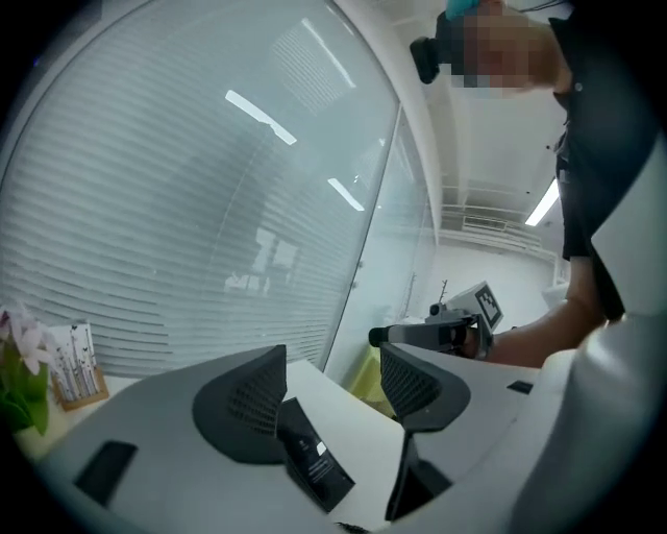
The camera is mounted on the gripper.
point column 299, row 146 depth estimate - 38cm
point column 371, row 191 z distance from camera - 68cm
point column 410, row 209 depth from viewpoint - 115cm
sensor-to-point column 248, row 166 distance - 30cm
deeper object, point column 314, row 313 vs point column 403, row 258 - point column 403, row 258
range to point column 444, row 156 - 189cm
